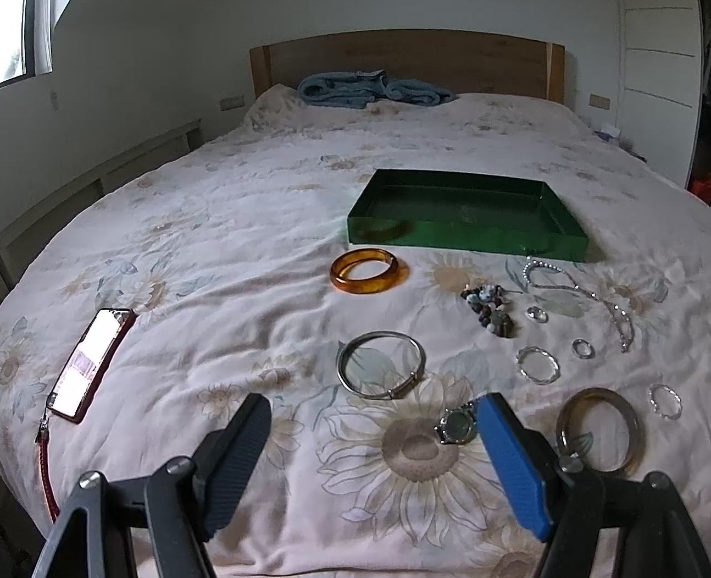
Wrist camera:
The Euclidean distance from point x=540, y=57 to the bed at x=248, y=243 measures 203 centimetres.
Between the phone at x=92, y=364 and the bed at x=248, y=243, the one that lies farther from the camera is the bed.
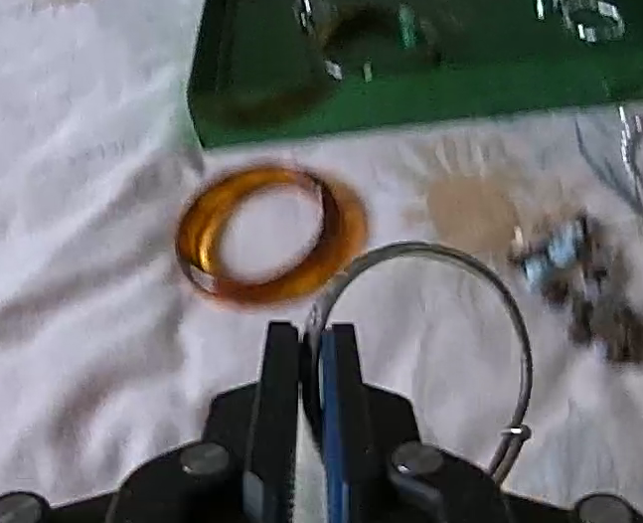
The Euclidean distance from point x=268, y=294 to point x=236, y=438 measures 17 centimetres.
